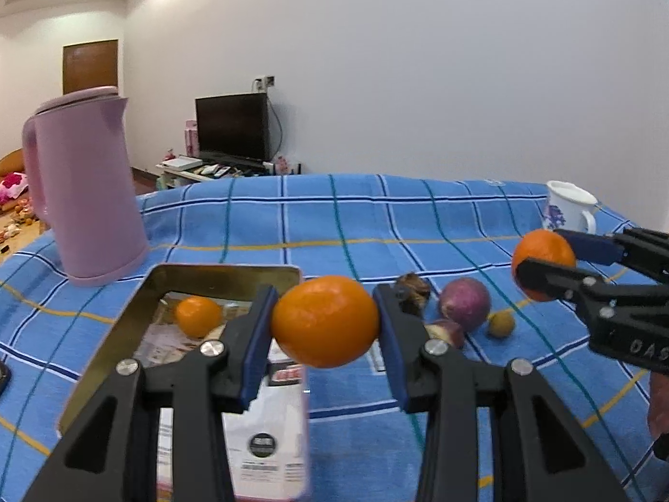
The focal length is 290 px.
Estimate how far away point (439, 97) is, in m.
1.25
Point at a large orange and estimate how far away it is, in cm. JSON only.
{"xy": [326, 320], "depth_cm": 9.2}
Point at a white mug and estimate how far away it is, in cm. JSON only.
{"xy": [569, 205], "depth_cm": 33.3}
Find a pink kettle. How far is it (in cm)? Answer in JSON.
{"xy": [102, 211], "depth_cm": 26.9}
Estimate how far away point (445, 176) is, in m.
1.36
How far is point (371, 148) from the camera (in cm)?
154.3
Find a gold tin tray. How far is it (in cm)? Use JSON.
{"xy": [235, 283], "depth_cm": 26.6}
